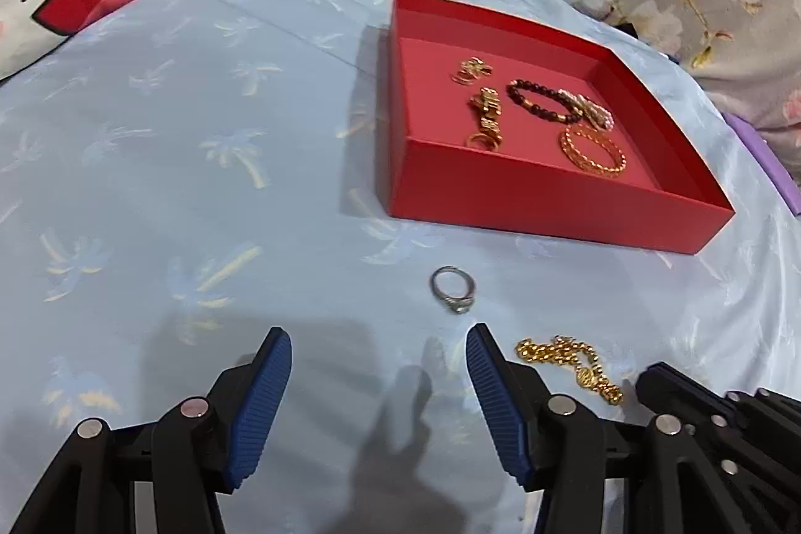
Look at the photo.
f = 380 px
(1) Is the part of the shallow red cardboard box at pixel (550, 208) lost if only the right half of the frame is kept?
A: no
B: yes
Solution: A
(2) Suppose a robot drags the shallow red cardboard box at pixel (550, 208) a little to the right. Relative to the image, is that away from the centre or toward the centre?
A: away from the centre
B: toward the centre
Solution: A
